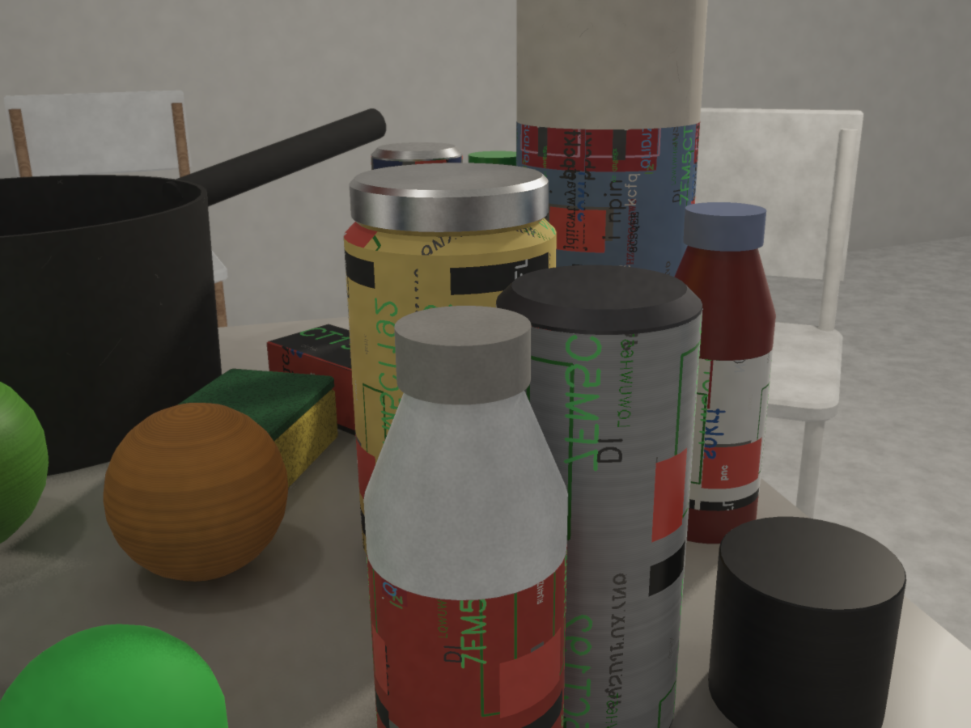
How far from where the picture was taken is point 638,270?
0.257 meters

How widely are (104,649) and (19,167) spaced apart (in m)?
2.411

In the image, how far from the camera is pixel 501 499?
199 millimetres

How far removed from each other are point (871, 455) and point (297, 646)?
7.262 feet

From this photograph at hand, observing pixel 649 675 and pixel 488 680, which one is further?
pixel 649 675

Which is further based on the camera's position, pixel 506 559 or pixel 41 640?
pixel 41 640

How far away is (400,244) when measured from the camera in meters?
0.304

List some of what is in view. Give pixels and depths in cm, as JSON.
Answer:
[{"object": "ball", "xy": [195, 492], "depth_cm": 32.3}, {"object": "bottle", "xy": [728, 364], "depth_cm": 35.3}]

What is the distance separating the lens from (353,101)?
3.213 m

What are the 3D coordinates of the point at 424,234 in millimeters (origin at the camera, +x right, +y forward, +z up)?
(-20, 303, 42)

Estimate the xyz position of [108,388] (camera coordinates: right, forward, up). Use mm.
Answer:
(-180, 448, -12)

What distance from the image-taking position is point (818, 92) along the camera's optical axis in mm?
4021

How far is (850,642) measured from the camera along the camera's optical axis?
256 millimetres

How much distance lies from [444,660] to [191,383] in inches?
12.78

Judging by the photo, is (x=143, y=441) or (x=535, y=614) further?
(x=143, y=441)

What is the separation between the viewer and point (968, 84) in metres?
4.367

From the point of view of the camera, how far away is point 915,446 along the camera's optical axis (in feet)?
7.664

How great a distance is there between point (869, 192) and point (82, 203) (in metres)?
4.295
